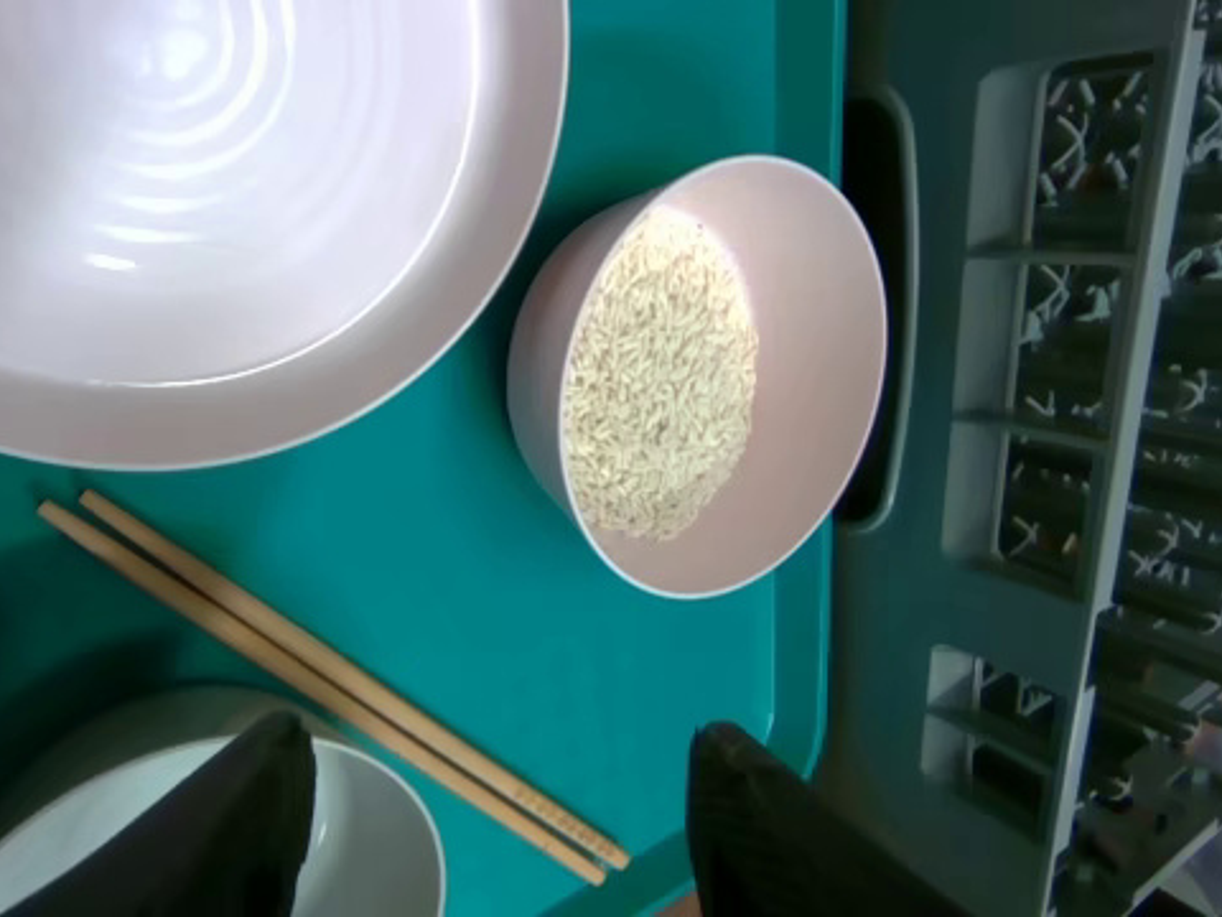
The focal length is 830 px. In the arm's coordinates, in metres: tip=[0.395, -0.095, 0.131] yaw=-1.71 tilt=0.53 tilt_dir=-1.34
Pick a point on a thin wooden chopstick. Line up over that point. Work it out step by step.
Thin wooden chopstick: at (192, 571)
Spot straight below the gripper: (242, 466)
Error right in the image ≈ -0.015 m
Error up in the image ≈ -0.023 m
Image right, in the arm's axes = (cos(yaw), sin(yaw)) = (cos(-1.71), sin(-1.71)) = (-0.139, -0.990)
Image up, in the arm's axes = (-sin(yaw), cos(yaw)) = (0.990, -0.139)
Move = error right * image right + error up * image up = -0.015 * (-0.139, -0.990) + (-0.023) * (0.990, -0.139) = (-0.021, 0.018) m
Goal = tip + move = (0.395, -0.095) + (-0.021, 0.018) = (0.374, -0.077) m
Distance to move = sqrt((-0.021)^2 + 0.018^2) = 0.028 m
Lined up already (within 0.02 m)? 0.028 >= 0.02, so no
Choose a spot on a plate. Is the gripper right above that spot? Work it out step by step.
Plate: at (120, 227)
Spot straight below the gripper: (242, 466)
Error right in the image ≈ -0.022 m
Error up in the image ≈ 0.058 m
Image right, in the arm's axes = (cos(yaw), sin(yaw)) = (cos(-1.71), sin(-1.71)) = (-0.139, -0.990)
Image up, in the arm's axes = (-sin(yaw), cos(yaw)) = (0.990, -0.139)
Move = error right * image right + error up * image up = -0.022 * (-0.139, -0.990) + 0.058 * (0.990, -0.139) = (0.060, 0.014) m
Goal = tip + move = (0.395, -0.095) + (0.060, 0.014) = (0.455, -0.081) m
Distance to move = sqrt(0.060^2 + 0.014^2) = 0.062 m
Lined up (within 0.02 m)? 0.062 >= 0.02, so no
